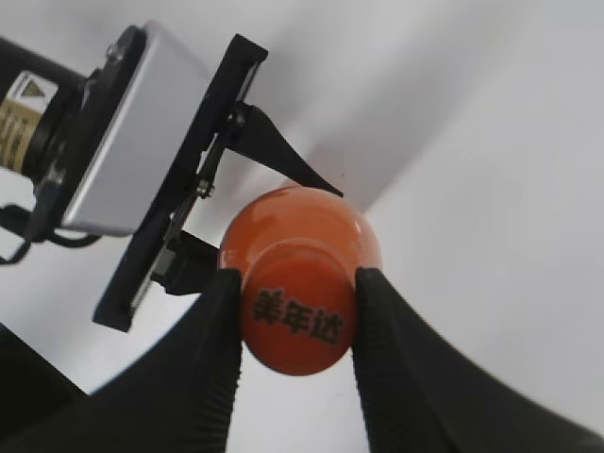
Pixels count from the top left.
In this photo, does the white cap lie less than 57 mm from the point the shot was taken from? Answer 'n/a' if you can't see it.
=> n/a
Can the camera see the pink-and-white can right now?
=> no
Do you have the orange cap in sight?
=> yes
